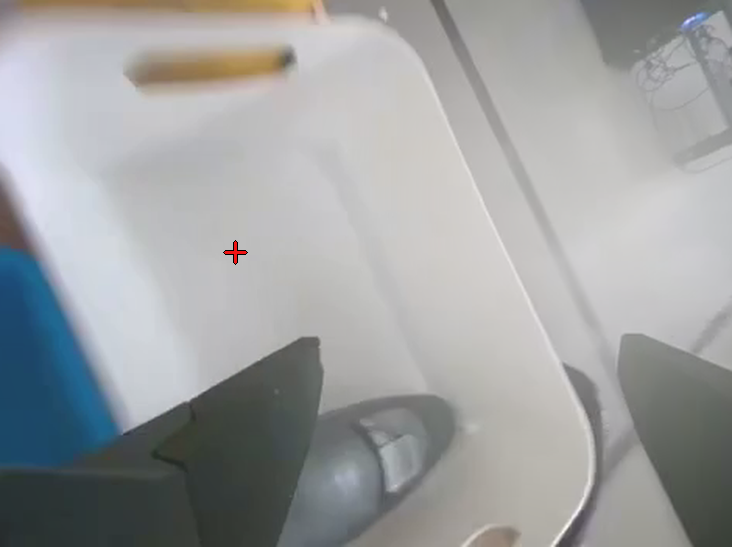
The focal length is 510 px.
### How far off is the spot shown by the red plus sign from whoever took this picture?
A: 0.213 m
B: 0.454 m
A

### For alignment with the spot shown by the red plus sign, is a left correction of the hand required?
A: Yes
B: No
A

